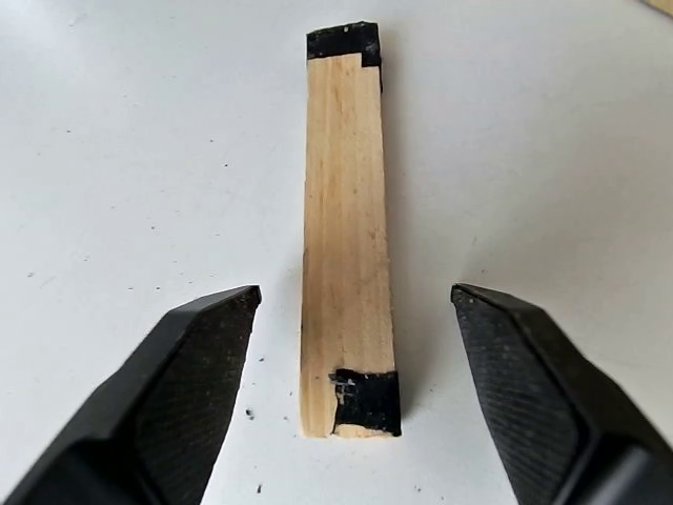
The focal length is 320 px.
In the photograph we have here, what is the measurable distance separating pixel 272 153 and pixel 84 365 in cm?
10.5

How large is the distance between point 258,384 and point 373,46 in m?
0.13

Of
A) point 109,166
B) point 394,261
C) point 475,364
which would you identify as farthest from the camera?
point 109,166

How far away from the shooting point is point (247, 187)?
0.415 ft

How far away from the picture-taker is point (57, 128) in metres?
0.15

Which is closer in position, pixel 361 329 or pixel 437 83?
pixel 361 329

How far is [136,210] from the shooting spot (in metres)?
0.13

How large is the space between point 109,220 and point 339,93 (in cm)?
10.5

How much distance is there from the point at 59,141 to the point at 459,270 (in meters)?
0.19

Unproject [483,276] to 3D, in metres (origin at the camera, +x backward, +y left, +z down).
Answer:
(-0.103, -0.044, 0.001)

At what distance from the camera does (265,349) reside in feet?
0.34

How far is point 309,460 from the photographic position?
0.302 feet

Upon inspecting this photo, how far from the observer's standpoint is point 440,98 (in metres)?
0.13

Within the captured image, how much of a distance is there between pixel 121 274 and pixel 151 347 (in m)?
0.08

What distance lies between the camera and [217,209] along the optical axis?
126mm

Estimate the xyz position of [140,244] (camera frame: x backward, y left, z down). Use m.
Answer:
(-0.126, 0.081, -0.011)

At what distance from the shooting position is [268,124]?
0.437 feet

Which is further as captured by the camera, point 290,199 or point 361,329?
point 290,199

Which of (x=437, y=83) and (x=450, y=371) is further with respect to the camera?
(x=437, y=83)

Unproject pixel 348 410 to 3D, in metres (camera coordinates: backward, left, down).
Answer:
(-0.088, -0.001, 0.038)

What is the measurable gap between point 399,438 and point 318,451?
2.4 centimetres

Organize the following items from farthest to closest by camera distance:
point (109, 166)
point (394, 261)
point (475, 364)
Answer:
point (109, 166)
point (394, 261)
point (475, 364)

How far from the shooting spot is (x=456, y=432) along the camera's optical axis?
0.09m
